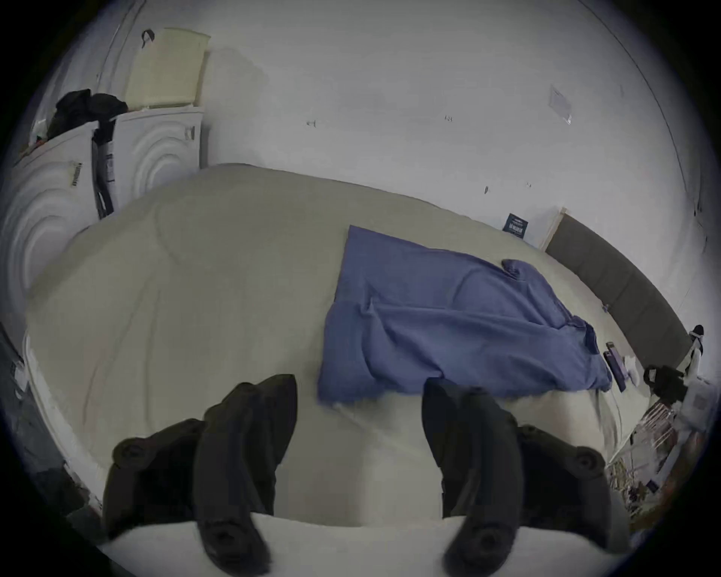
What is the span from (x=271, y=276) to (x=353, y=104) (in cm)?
98.7

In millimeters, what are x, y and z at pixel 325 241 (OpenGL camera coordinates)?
(-66, 89, -387)

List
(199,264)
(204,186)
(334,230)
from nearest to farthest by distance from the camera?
1. (199,264)
2. (334,230)
3. (204,186)

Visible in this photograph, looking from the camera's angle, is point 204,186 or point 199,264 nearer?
point 199,264

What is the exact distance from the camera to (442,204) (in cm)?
104.1

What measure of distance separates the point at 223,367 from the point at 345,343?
12.7 centimetres

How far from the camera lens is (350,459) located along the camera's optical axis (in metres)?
0.136

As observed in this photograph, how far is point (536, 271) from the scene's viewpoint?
500 mm

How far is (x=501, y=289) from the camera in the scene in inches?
15.22

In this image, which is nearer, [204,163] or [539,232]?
[204,163]

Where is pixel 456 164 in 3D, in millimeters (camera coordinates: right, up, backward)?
(489, 642, -907)

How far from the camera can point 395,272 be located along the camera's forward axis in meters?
0.344

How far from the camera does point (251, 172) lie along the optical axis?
2.520 ft

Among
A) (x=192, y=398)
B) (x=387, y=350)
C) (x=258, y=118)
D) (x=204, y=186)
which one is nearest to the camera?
(x=192, y=398)

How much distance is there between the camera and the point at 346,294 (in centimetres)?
28.1

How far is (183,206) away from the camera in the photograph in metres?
0.396

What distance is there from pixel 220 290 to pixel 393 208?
24.19 inches

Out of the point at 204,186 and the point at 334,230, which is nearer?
the point at 334,230

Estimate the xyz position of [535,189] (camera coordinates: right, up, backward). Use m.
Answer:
(1.061, 0.610, -0.912)

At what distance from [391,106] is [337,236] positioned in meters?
0.855

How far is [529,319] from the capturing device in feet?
1.133

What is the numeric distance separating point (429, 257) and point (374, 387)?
296mm

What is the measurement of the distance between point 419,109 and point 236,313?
44.10 inches
